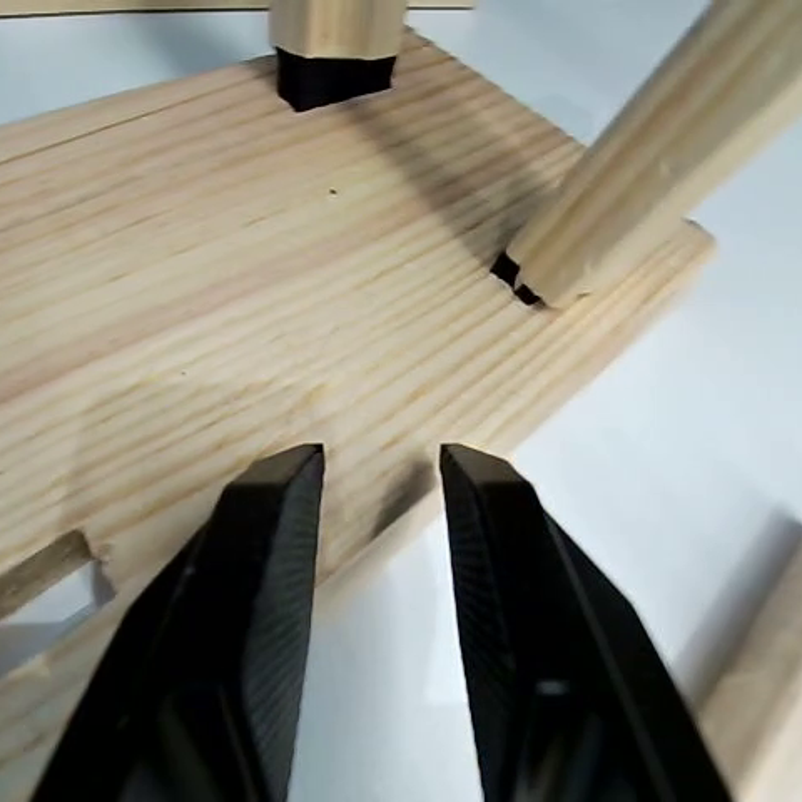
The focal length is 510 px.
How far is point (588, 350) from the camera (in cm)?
13.7
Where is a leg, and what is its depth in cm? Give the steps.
Pixel: (336, 45)
Edges: (278, 55), (395, 55)
Size in the image = 395 - 278 = 117 px
True size ~ 3.6 cm
Distance = focal length * true size / size in the image = 510 * 3.6 / 117 = 15.7 cm
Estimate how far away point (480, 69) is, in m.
0.217
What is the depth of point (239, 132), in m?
0.152
